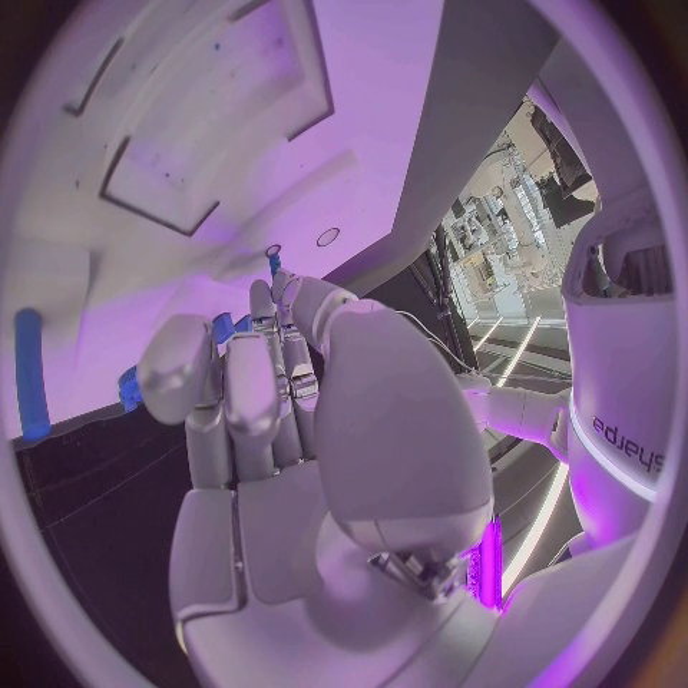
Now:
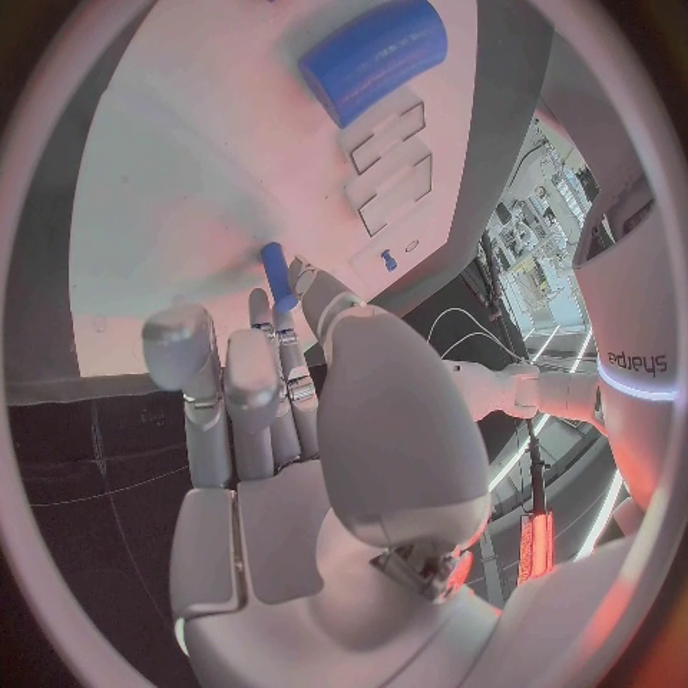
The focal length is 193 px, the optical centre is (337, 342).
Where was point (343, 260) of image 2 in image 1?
[191, 272]
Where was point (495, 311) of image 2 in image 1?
[444, 309]
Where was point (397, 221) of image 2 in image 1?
[284, 194]
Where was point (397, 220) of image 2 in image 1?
[283, 191]
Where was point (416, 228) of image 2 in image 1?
[333, 208]
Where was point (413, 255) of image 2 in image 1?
[337, 249]
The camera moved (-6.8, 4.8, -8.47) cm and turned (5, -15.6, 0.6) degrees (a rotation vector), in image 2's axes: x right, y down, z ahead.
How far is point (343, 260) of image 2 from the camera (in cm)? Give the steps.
Same point in image 1: (191, 272)
Lens distortion: too large to triangulate
Depth by eye ~ 20.5 cm
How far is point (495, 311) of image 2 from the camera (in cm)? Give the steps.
Same point in image 1: (444, 309)
Lens distortion: too large to triangulate
Depth by eye ~ 60.0 cm
